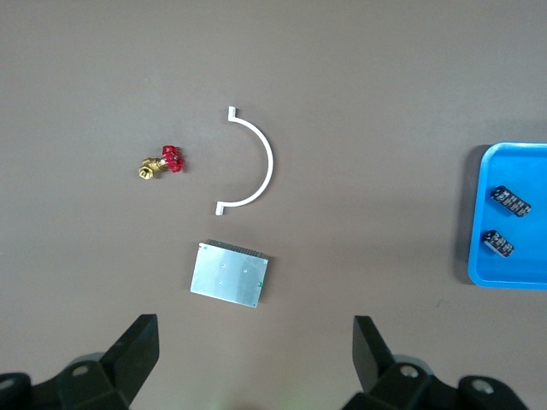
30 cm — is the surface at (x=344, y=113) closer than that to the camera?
no

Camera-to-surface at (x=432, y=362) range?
about 66.1 cm

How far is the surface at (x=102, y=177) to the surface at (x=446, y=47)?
about 67.1 cm

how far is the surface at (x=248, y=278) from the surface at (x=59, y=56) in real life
about 53.7 cm

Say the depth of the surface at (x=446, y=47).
about 57.2 cm

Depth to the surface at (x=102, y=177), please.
about 63.5 cm

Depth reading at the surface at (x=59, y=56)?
about 60.4 cm

